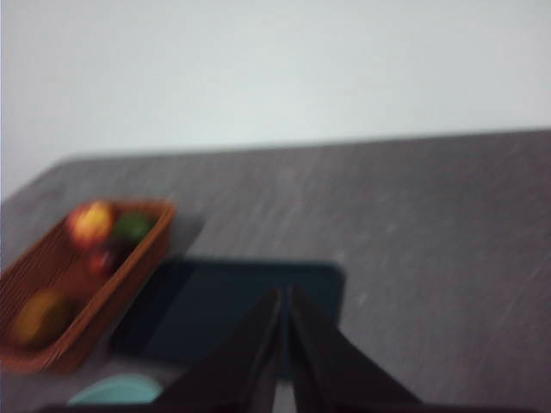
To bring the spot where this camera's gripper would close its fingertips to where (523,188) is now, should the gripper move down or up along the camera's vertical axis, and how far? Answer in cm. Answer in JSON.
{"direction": "up", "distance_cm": 5.4}

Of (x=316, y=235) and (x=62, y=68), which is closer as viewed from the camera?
(x=316, y=235)

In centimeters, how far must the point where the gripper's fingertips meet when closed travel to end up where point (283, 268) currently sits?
39.4

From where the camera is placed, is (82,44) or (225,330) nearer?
(225,330)

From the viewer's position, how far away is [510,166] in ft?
1.974

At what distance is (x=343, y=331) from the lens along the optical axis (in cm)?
42.4

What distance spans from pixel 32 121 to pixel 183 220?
1.939 feet

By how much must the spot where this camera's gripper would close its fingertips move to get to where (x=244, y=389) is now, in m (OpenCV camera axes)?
(-0.008, 0.004, -0.053)

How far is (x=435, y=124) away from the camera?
2.326 ft

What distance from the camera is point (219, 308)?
1.576 feet

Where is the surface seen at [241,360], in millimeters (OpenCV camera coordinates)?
(-8, 32, 79)

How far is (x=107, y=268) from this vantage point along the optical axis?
511 mm

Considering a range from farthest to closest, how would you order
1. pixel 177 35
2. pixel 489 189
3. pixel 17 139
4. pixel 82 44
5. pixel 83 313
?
pixel 17 139 > pixel 82 44 > pixel 177 35 > pixel 489 189 > pixel 83 313

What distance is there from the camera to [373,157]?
2.314 feet

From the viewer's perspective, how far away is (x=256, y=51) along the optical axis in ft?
2.341

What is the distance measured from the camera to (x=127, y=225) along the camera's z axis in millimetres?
564

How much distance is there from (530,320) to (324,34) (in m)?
0.524

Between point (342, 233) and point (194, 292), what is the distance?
0.718 feet

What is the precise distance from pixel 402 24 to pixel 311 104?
206 mm

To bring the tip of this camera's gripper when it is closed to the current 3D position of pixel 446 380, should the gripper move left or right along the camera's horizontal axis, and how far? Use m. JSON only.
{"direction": "right", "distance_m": 0.150}

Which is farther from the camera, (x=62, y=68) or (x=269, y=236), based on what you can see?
(x=62, y=68)

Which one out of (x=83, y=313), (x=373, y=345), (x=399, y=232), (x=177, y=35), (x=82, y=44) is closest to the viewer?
(x=373, y=345)

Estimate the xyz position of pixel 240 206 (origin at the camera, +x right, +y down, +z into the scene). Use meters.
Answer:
(-0.071, 0.003, 0.657)

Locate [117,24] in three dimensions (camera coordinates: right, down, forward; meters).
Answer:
(-0.318, -0.349, 0.753)

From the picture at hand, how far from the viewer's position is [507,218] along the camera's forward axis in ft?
1.683

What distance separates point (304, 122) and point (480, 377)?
54.5cm

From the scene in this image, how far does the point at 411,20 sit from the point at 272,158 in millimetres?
339
